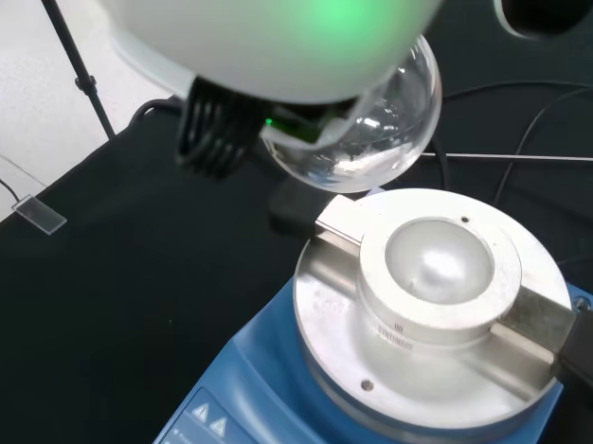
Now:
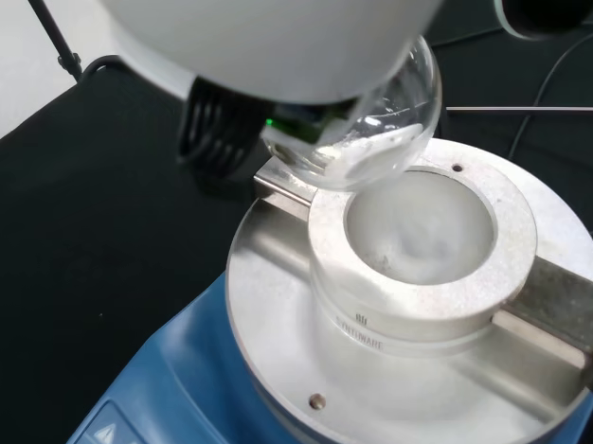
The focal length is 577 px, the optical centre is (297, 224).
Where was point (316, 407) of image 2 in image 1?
[366, 389]
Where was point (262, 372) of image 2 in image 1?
[326, 364]
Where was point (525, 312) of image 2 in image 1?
[513, 325]
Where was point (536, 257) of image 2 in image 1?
[521, 286]
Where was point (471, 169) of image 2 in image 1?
[474, 220]
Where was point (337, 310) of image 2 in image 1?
[380, 321]
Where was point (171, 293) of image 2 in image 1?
[226, 304]
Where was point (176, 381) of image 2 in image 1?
[253, 371]
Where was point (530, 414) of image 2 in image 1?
[515, 395]
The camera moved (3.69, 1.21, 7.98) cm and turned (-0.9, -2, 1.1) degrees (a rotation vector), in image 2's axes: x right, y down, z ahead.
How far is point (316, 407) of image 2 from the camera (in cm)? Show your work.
Same point in image 1: (366, 389)
Lens distortion: small
Corrected for the turn = (366, 389) rotated by (0.9, 2, -1.1) degrees = (389, 378)
Shift in x = 389 − 316 = 73 px
Pixels from centre = 389 − 297 = 92 px
Depth = (focal length × move right − pixels from centre × move ahead) ÷ shift = (577 × 3.69 − 92 × 7.98) ÷ 73 = (2129.13 − 734.16) ÷ 73 = 1394.97 ÷ 73 = 19.1 cm
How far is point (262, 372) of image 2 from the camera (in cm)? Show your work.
Same point in image 1: (326, 364)
Lens distortion: small
Corrected for the turn = (326, 364) rotated by (0.9, 2, -1.1) degrees = (349, 354)
Shift in x = 349 − 262 = 87 px
Pixels from centre = 349 − 297 = 52 px
Depth = (focal length × move right − pixels from centre × move ahead) ÷ shift = (577 × 3.69 − 52 × 7.98) ÷ 87 = (2129.13 − 414.96) ÷ 87 = 1714.17 ÷ 87 = 19.7 cm
